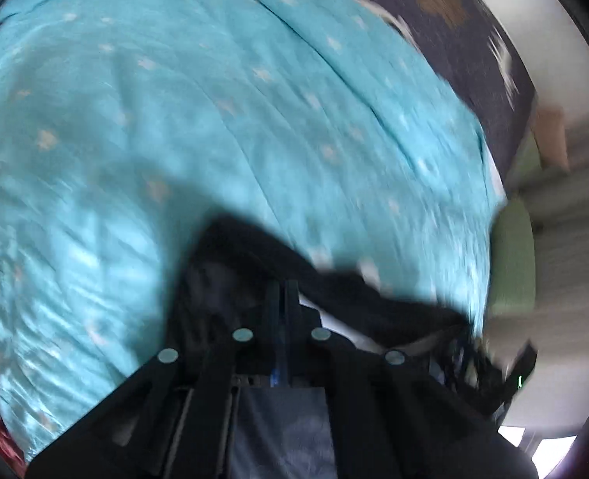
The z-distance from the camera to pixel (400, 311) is 0.23 metres.
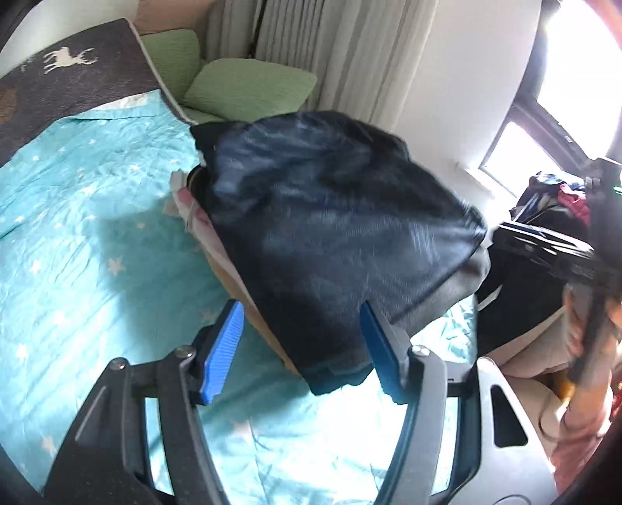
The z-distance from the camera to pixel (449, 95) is 0.63 metres.
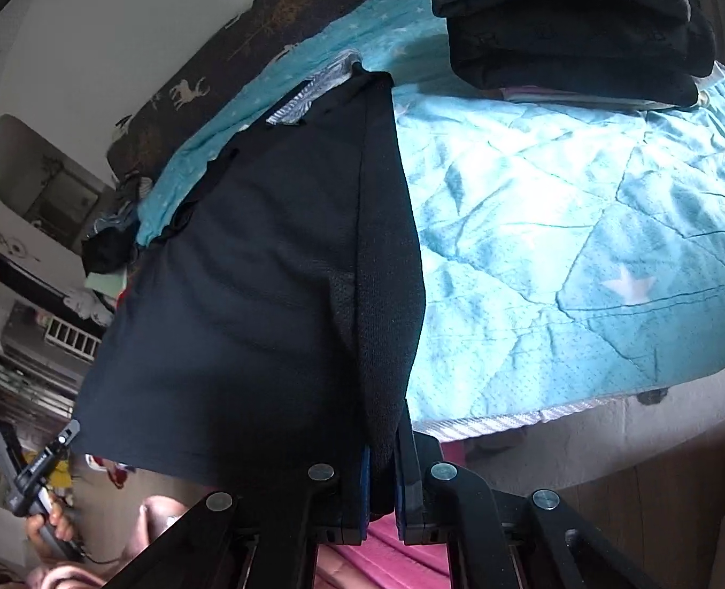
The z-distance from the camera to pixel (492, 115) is 0.25 metres.
